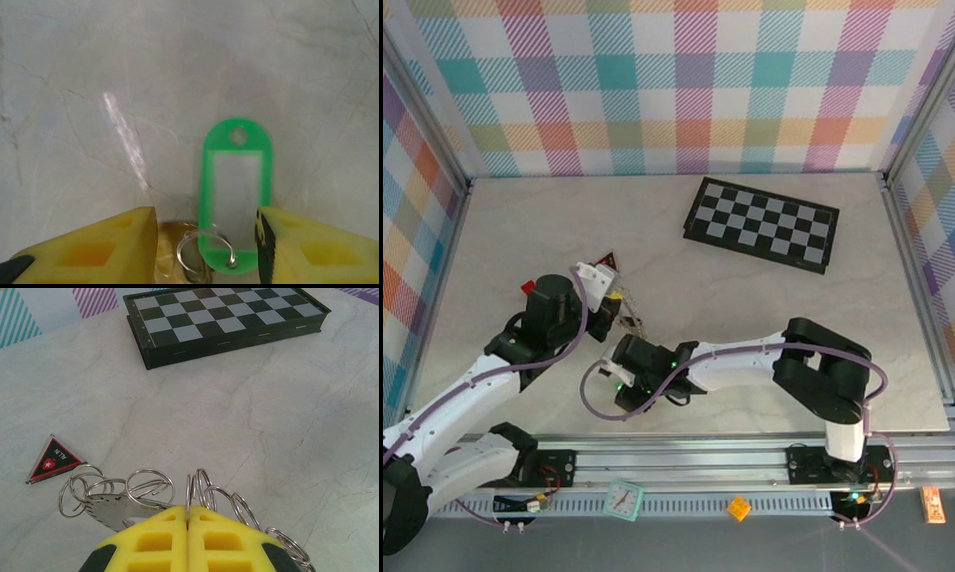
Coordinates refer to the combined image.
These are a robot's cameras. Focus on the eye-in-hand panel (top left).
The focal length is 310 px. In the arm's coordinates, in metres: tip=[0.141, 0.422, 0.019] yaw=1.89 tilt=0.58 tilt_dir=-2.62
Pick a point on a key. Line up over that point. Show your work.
Key: pixel (174, 259)
Spot straight below the gripper: (208, 218)
Offset right in the picture ≈ -0.011 m
Offset up in the picture ≈ -0.014 m
Picture right, in the arm's axes = (cos(yaw), sin(yaw)) = (cos(1.89), sin(1.89)) = (-0.314, 0.949)
Picture up, in the arm's axes = (-sin(yaw), cos(yaw)) = (-0.949, -0.314)
Move = offset right × picture right + offset up × picture up = -0.011 × (-0.314, 0.949) + (-0.014) × (-0.949, -0.314) = (0.017, -0.006) m
Goal = tip + move = (0.141, 0.422) + (0.017, -0.006) = (0.158, 0.416) m
Distance to move = √(0.017² + (-0.006)²) = 0.018 m
Lined up already (within 0.02 m)? 0.018 < 0.02, so yes
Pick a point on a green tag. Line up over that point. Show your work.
Green tag: pixel (236, 184)
Spot straight below the gripper: (208, 218)
Offset right in the picture ≈ 0.010 m
Offset up in the picture ≈ 0.010 m
Picture right, in the arm's axes = (cos(yaw), sin(yaw)) = (cos(1.89), sin(1.89)) = (-0.314, 0.949)
Picture up, in the arm's axes = (-sin(yaw), cos(yaw)) = (-0.949, -0.314)
Move = offset right × picture right + offset up × picture up = 0.010 × (-0.314, 0.949) + 0.010 × (-0.949, -0.314) = (-0.013, 0.006) m
Goal = tip + move = (0.141, 0.422) + (-0.013, 0.006) = (0.128, 0.428) m
Distance to move = √((-0.013)² + 0.006²) = 0.014 m
Lined up already (within 0.02 m)? 0.014 < 0.02, so yes
